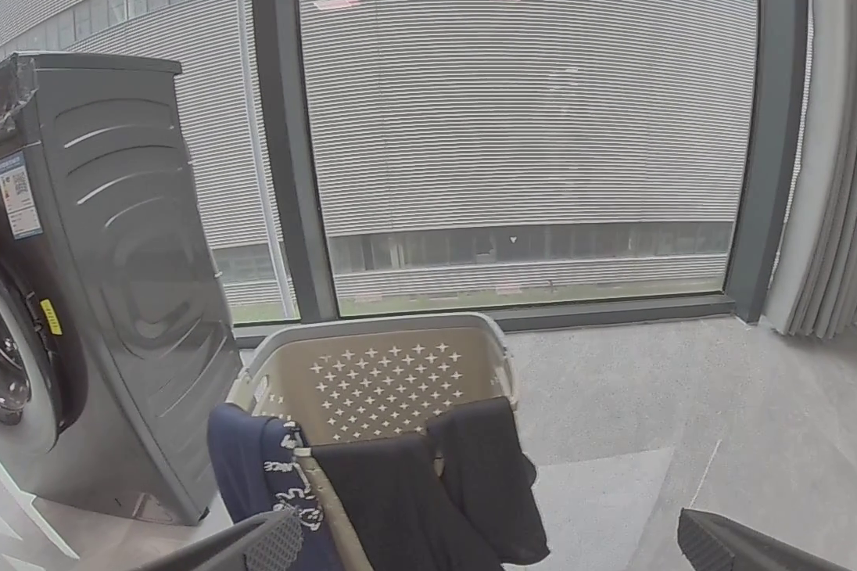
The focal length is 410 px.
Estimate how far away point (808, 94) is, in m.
0.946
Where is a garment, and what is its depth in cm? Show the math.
Position in the image: (485, 471)
Opposite edges: (451, 500), (534, 470)
Span in the image = √((534 - 451)² + (500 - 470)²) = 88 px
Real span ≈ 10.4 cm
Depth = focal length × real span / span in the image = 410 × 10.4 / 88 = 48.5 cm
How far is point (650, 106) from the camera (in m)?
1.122
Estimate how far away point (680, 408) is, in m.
0.945
